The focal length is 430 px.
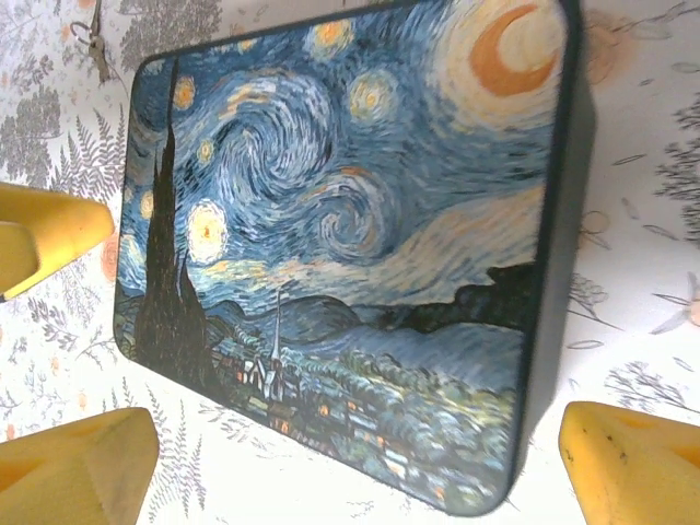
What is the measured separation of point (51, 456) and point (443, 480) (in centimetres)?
8.2

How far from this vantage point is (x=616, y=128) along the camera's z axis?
0.486 ft

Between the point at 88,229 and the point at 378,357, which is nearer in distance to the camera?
the point at 378,357

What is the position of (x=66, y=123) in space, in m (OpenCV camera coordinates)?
(-0.261, -0.126, 0.383)

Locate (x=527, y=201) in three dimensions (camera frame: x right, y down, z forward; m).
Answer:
(0.038, -0.013, 0.093)

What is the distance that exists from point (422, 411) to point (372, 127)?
75 millimetres

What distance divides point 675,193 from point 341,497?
0.192 meters

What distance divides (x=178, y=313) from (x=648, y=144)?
177mm

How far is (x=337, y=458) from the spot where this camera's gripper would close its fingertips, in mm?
35

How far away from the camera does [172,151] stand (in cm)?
16.4

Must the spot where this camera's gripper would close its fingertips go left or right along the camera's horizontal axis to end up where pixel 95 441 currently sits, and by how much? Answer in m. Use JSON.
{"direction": "left", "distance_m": 0.047}

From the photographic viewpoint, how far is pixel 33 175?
42.2cm

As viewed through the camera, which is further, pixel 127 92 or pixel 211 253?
pixel 127 92

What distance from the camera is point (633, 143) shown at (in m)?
0.145

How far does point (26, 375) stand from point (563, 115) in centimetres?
52.2

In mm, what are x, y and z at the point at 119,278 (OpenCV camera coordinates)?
(-102, 7, 186)

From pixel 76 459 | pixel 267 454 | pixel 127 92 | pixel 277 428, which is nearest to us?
pixel 76 459

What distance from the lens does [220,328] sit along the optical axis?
0.487 feet

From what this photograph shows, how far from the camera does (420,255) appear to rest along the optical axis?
0.351 feet

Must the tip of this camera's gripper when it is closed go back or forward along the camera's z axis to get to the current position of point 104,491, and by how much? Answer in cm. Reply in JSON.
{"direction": "back", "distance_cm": 1.7}

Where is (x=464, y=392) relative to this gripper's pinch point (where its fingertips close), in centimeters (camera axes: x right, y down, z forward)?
(2.5, -0.5, 0.7)

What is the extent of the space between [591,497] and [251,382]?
99 millimetres

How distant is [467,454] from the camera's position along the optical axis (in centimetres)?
10.0

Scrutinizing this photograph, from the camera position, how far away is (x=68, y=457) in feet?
0.226

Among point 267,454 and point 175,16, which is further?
point 175,16

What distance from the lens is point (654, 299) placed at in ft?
0.464

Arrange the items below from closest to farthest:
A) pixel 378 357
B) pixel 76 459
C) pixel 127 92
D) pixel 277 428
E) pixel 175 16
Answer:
pixel 76 459 < pixel 378 357 < pixel 277 428 < pixel 175 16 < pixel 127 92
